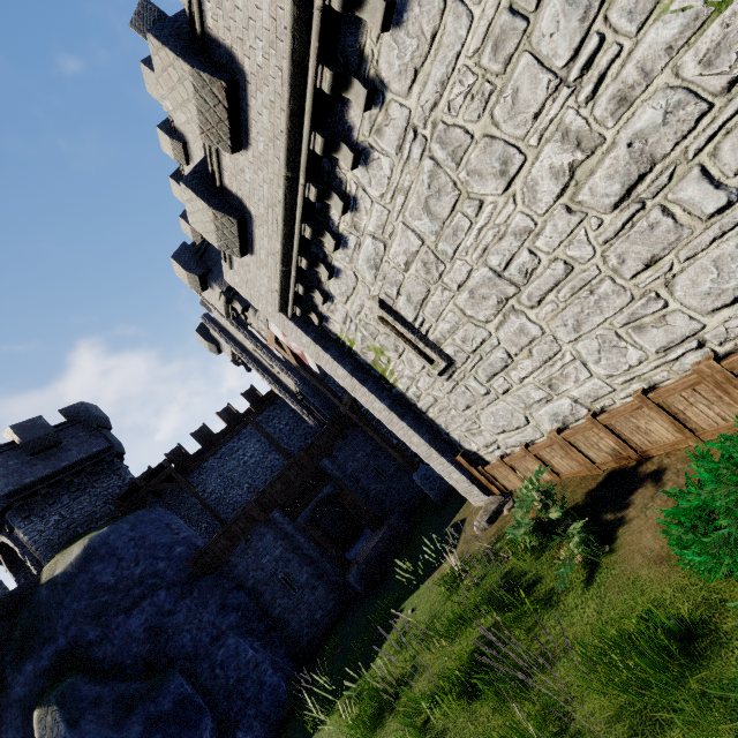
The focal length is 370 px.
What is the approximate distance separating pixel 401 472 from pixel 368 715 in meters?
11.4

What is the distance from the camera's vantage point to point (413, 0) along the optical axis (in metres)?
4.61

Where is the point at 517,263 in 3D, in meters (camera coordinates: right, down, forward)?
(2.36, -1.68, 5.88)

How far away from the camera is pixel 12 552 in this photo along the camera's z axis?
18047 millimetres

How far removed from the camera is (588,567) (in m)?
5.61

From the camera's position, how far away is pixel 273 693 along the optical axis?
11.7m

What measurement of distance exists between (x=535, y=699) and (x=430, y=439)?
6.41 m

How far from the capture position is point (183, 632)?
41.5 feet

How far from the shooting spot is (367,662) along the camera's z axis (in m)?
9.21

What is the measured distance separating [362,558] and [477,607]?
8366 mm

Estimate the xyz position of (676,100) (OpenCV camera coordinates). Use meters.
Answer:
(3.09, -2.70, 3.71)

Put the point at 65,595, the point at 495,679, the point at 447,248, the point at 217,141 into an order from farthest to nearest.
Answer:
the point at 65,595
the point at 217,141
the point at 447,248
the point at 495,679

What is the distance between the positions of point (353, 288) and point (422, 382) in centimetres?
296

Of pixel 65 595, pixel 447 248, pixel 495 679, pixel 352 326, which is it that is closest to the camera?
pixel 495 679

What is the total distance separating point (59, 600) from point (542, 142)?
20.0 metres

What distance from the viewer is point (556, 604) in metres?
5.58

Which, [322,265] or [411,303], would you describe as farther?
[322,265]

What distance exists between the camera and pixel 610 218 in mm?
4691

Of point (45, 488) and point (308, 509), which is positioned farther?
point (45, 488)

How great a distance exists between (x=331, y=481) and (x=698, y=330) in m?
14.8

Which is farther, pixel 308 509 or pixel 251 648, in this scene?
pixel 308 509

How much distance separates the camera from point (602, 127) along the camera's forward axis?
13.8ft

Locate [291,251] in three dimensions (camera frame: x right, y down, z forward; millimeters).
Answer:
(-1908, -2870, 9047)
